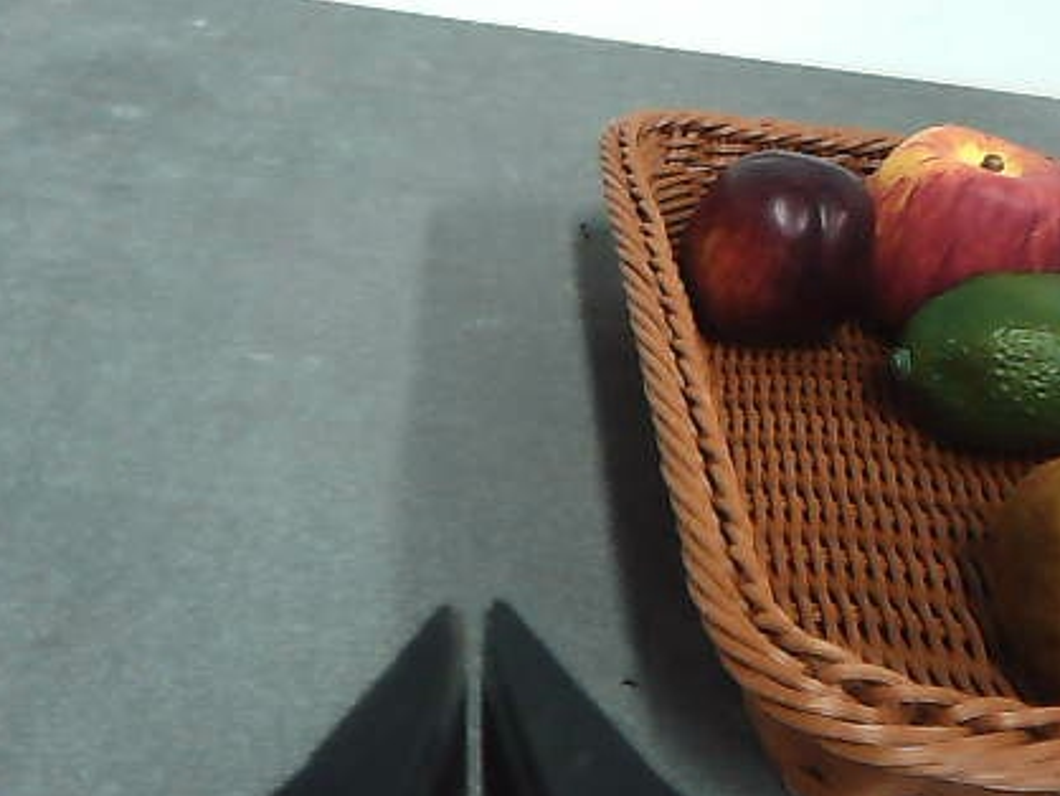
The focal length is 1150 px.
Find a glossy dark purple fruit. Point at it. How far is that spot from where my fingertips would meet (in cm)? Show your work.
Where the fingertips would meet: at (485, 638), depth: about 12.3 cm
Glossy dark purple fruit: at (779, 247), depth: about 36.6 cm
Forward = object depth - fingertip depth = 36.6 - 12.3 = 24.3 cm
Right of the fingertips: about 9.5 cm
Down from the fingertips: about -6.6 cm
Distance = sqrt(forward^2 + right^2 + down^2) = sqrt(24.3^2 + 9.5^2 + (-6.6)^2) = 26.9 cm
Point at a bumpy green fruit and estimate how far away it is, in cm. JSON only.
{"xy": [1035, 361], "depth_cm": 33.0}
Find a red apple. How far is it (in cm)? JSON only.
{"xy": [975, 214], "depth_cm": 36.9}
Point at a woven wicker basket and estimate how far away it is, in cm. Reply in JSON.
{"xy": [838, 589], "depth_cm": 29.7}
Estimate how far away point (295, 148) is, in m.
0.514
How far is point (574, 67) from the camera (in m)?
0.659
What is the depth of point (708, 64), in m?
0.695
